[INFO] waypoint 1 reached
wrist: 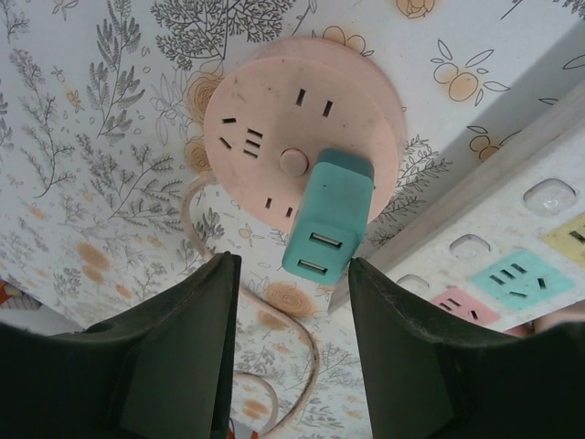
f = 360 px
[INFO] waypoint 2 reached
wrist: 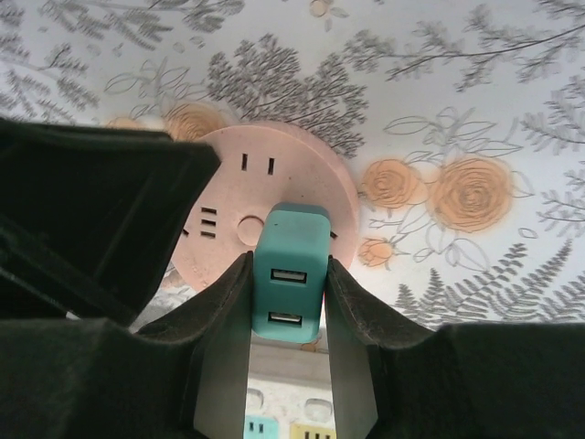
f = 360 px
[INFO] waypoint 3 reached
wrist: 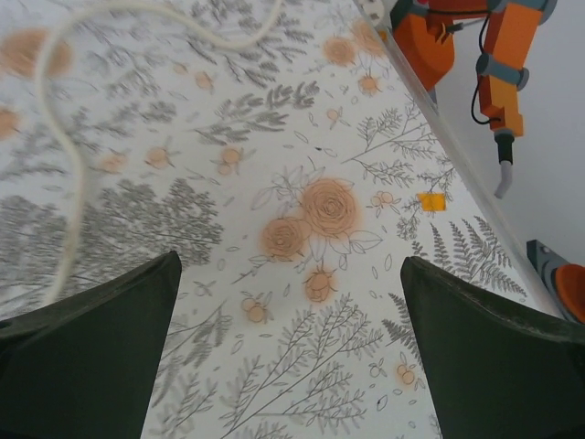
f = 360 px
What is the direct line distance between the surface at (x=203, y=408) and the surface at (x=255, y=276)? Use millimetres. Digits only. 79
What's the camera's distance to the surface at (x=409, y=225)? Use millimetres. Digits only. 271
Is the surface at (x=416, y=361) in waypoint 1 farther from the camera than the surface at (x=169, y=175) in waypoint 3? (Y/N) N
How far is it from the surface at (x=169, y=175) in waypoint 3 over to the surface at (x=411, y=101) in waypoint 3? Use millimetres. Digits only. 211
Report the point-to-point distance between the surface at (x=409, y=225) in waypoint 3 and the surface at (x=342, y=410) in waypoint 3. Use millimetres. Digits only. 137
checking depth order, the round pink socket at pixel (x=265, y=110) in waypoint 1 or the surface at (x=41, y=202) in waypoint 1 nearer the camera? round pink socket at pixel (x=265, y=110) in waypoint 1
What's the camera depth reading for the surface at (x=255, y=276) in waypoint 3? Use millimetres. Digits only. 229
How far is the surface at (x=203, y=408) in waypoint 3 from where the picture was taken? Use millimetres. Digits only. 199
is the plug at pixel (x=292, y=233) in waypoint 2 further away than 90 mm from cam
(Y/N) Y
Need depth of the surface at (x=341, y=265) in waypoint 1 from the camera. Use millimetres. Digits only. 145
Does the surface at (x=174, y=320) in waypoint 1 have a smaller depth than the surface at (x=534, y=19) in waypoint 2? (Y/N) Y
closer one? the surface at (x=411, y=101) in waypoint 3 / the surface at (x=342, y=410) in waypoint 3 surface at (x=342, y=410) in waypoint 3
